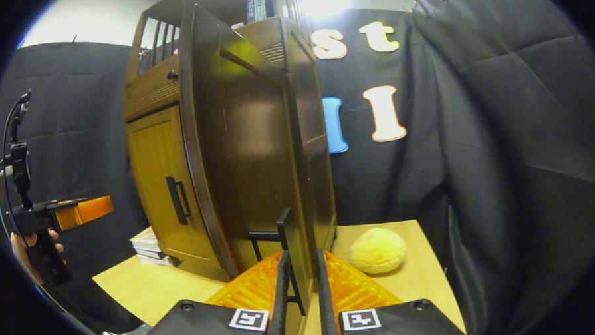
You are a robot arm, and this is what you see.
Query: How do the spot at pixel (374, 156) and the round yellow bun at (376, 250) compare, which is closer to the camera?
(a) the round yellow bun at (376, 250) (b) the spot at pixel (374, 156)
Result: a
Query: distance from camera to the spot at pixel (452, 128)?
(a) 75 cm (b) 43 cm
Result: a
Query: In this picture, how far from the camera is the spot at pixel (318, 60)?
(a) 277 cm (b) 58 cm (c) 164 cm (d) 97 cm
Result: d
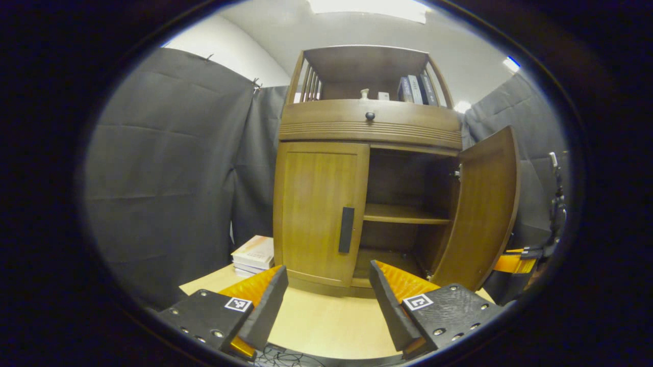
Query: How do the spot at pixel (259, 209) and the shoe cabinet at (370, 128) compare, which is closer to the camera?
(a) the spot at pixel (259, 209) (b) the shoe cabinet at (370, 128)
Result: b
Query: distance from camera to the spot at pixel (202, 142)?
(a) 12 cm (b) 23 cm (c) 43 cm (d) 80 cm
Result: d
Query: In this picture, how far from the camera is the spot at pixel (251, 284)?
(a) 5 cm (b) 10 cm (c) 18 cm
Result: b
